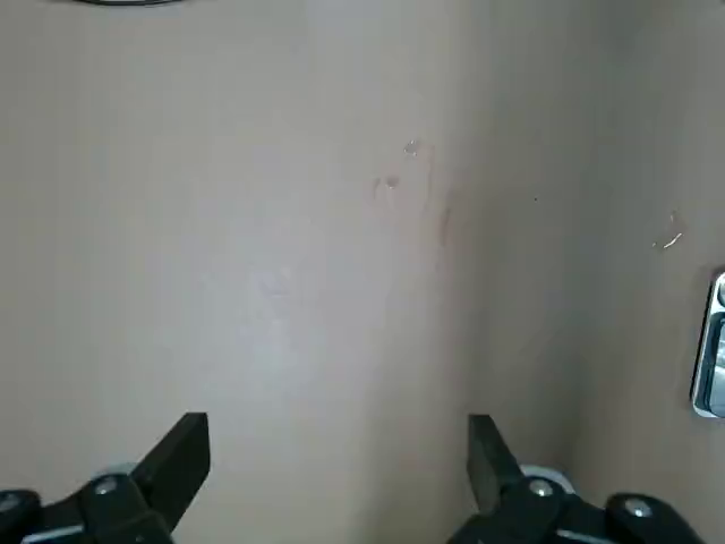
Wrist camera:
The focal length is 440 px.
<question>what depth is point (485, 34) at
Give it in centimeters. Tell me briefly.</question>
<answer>The camera sees point (485, 34) at a depth of 55.4 cm.</answer>
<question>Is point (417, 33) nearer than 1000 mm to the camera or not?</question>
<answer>Yes.</answer>
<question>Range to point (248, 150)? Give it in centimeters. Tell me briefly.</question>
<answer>Point (248, 150) appears at a camera distance of 58.5 cm.</answer>
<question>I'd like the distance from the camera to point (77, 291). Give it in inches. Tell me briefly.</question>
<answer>The depth of point (77, 291) is 24.4 in.</answer>
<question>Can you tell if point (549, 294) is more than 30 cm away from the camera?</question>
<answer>Yes.</answer>
